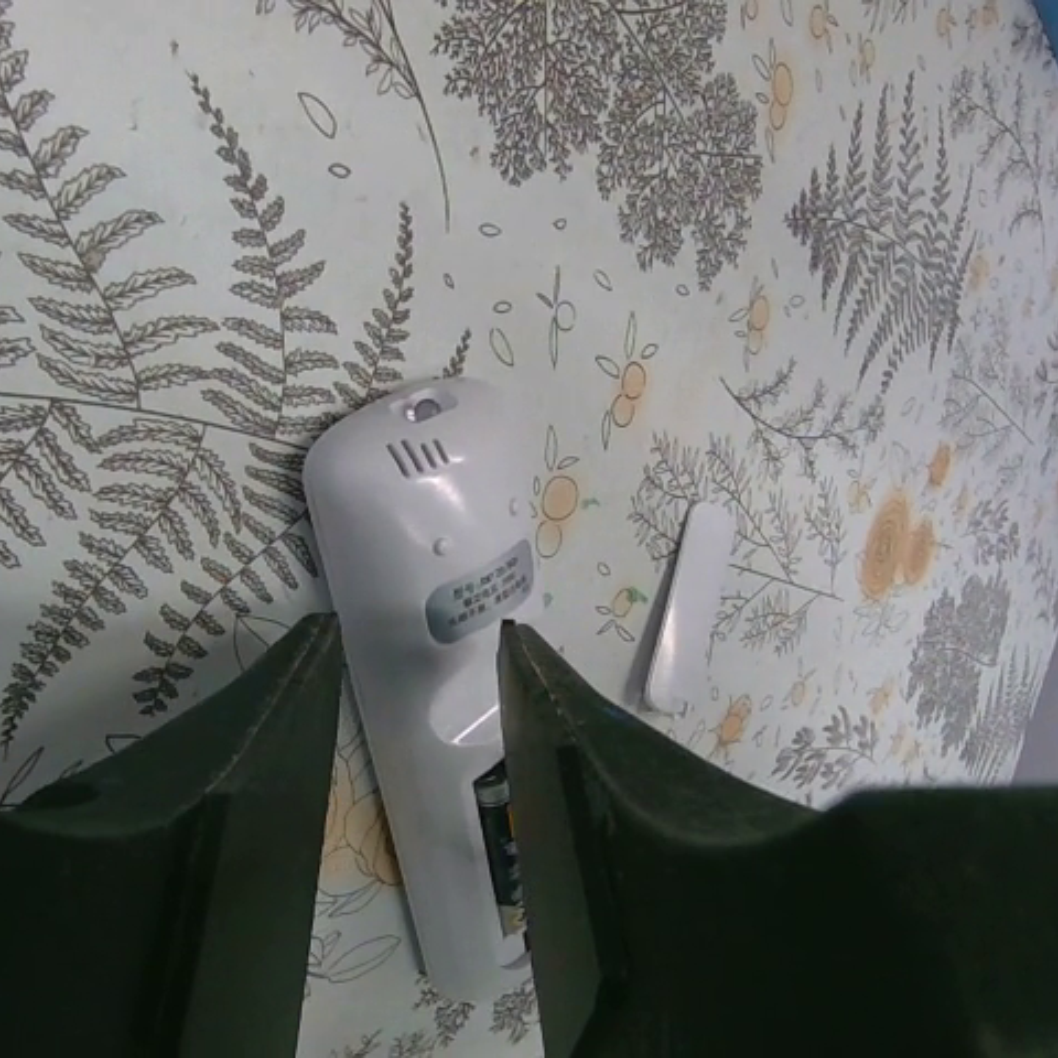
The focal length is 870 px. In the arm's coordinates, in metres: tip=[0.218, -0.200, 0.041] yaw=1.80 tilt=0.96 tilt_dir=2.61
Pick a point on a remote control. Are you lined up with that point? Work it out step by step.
Remote control: at (426, 532)
Where the gripper would land if lowered vertically: (398, 634)
Error right in the picture ≈ 0.003 m
Error up in the picture ≈ 0.019 m
Picture right, in the arm's axes = (cos(yaw), sin(yaw)) = (cos(1.80), sin(1.80)) = (-0.227, 0.974)
Picture up, in the arm's axes = (-sin(yaw), cos(yaw)) = (-0.974, -0.227)
Move = error right * picture right + error up * picture up = 0.003 * (-0.227, 0.974) + 0.019 * (-0.974, -0.227) = (-0.019, -0.001) m
New position = tip + move = (0.218, -0.200) + (-0.019, -0.001) = (0.199, -0.201) m
Distance to move = sqrt((-0.019)^2 + (-0.001)^2) = 0.019 m
Lined up (within 0.02 m)? 0.019 < 0.02, so yes
